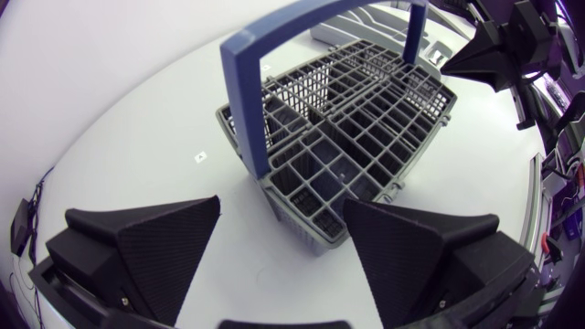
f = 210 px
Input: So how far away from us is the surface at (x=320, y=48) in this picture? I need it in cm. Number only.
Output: 44.4
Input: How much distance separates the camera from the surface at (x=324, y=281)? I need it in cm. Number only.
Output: 19.0
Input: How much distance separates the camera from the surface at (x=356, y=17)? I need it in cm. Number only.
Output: 46.8
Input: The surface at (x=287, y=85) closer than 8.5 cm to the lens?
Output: nope
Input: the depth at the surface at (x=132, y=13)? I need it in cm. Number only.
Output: 32.7
